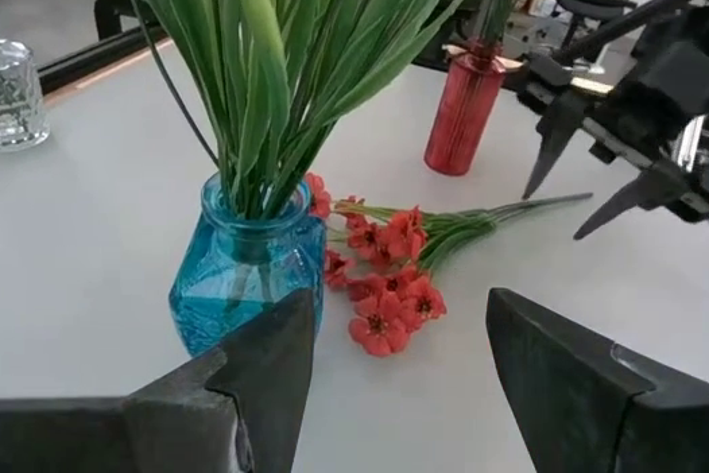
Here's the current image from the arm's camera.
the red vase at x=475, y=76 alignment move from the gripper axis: right: 9.3 centimeters, then up: 5.6 centimeters
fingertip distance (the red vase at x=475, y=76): 34.9 centimeters
